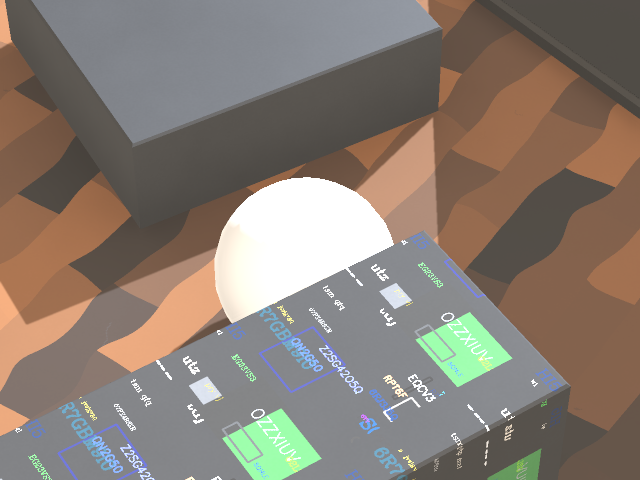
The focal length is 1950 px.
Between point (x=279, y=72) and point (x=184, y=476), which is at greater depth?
Point (x=279, y=72)
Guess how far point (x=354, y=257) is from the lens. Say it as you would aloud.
Fifty-eight centimetres
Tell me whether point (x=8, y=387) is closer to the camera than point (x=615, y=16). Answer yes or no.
Yes
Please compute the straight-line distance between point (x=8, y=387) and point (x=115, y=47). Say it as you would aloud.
Twelve centimetres
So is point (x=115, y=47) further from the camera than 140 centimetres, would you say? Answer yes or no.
No
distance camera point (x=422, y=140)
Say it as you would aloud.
Sixty-nine centimetres
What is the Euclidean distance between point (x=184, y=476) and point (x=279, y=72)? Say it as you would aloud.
Twenty-one centimetres
